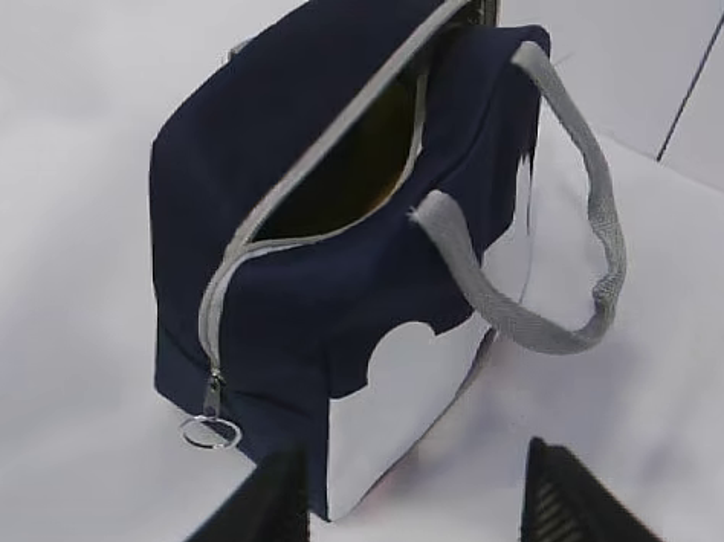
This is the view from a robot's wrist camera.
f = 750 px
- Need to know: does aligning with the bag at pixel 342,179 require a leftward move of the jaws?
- yep
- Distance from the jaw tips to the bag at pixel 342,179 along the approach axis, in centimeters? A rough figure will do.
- ~26 centimeters
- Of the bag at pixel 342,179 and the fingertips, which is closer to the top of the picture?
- the bag at pixel 342,179
